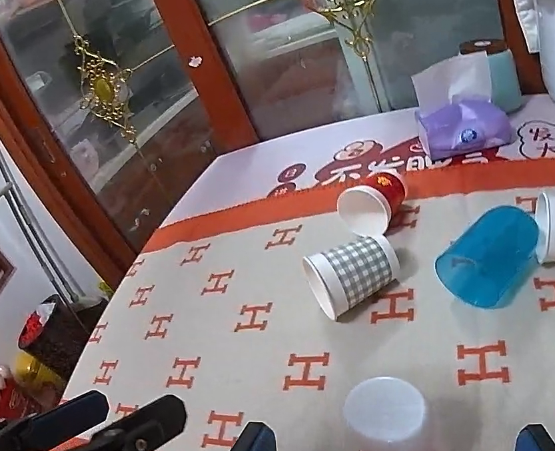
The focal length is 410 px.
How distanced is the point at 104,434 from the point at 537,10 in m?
0.83

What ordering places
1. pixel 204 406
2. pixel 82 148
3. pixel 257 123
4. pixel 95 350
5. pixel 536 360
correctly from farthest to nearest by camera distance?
1. pixel 82 148
2. pixel 257 123
3. pixel 95 350
4. pixel 204 406
5. pixel 536 360

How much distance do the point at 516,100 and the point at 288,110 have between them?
529 mm

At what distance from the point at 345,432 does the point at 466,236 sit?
0.22 m

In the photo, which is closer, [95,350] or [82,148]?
[95,350]

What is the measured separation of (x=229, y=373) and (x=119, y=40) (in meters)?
1.09

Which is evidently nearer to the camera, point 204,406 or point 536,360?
point 536,360

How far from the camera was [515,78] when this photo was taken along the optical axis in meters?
0.64

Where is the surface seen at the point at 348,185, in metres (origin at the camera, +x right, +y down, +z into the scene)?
(0.113, -0.066, 0.666)

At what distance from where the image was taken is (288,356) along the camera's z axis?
1.410ft

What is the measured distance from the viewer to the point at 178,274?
0.68 metres

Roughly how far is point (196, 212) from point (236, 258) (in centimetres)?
25.5

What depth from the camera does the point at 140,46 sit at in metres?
1.05

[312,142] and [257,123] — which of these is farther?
[257,123]

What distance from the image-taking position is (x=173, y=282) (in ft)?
2.21

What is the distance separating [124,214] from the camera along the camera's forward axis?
1687mm

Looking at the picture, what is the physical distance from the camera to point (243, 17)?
34.46 inches

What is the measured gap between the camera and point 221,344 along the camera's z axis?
1.624 ft

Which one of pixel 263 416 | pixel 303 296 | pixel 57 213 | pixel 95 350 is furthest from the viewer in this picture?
pixel 57 213

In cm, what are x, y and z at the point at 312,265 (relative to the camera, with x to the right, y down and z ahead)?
(3.6, 4.1, 41.3)

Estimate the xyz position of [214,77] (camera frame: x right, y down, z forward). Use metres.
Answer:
(-0.172, -0.365, 0.960)

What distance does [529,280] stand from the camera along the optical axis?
0.36m

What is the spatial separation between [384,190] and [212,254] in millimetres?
311
